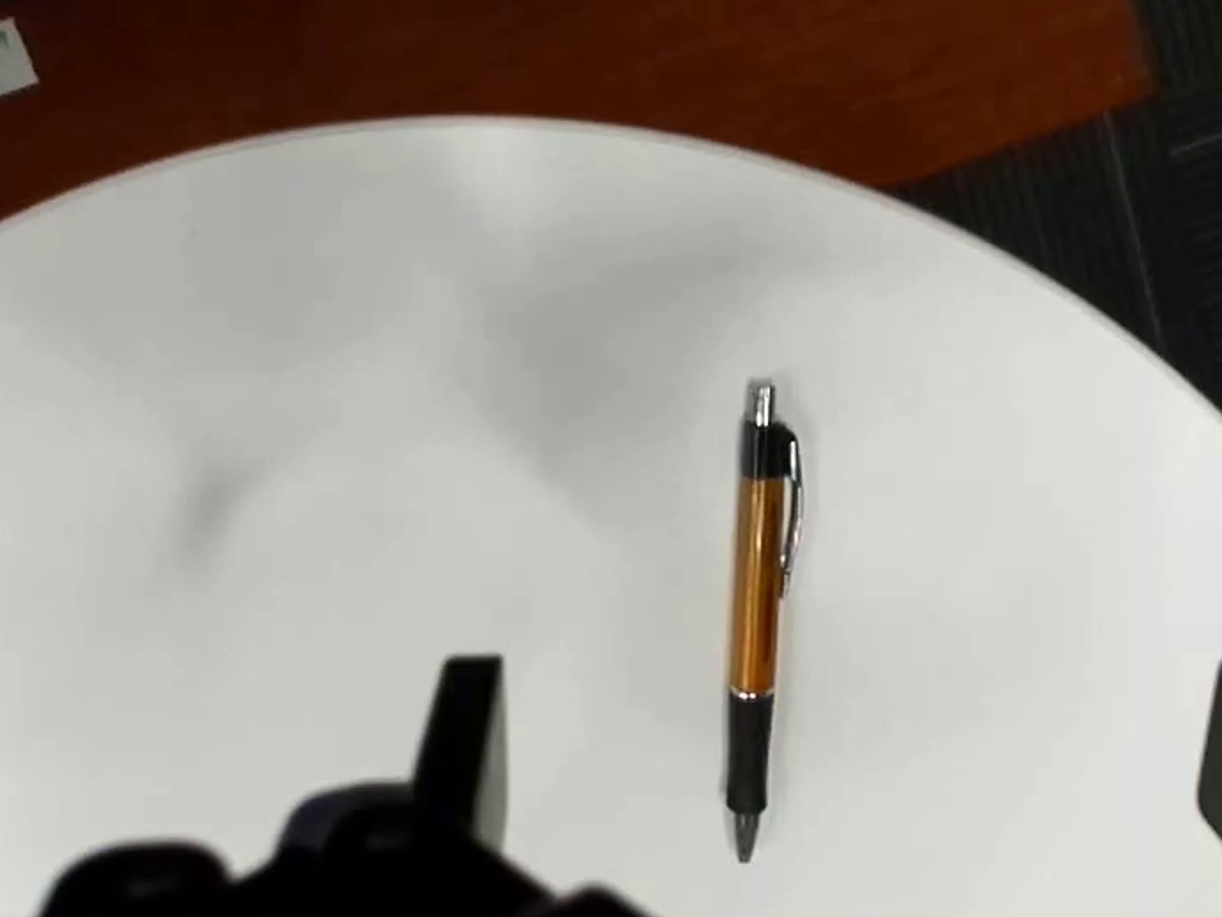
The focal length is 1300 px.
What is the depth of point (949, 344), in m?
0.370
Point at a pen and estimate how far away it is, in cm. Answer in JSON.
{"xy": [758, 596], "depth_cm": 37.9}
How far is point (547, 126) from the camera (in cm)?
34.7
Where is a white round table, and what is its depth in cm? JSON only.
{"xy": [48, 715], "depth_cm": 37.2}
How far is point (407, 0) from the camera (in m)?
1.020
